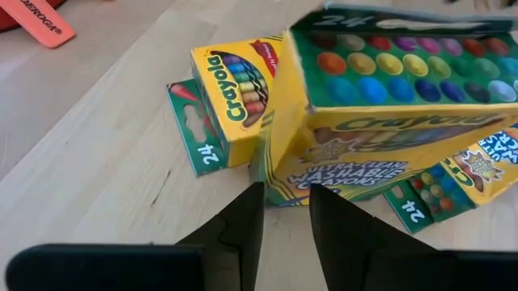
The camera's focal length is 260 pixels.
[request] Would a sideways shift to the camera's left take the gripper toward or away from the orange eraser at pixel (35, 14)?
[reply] Toward.
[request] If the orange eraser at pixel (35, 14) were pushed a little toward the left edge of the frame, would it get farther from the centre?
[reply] Yes.
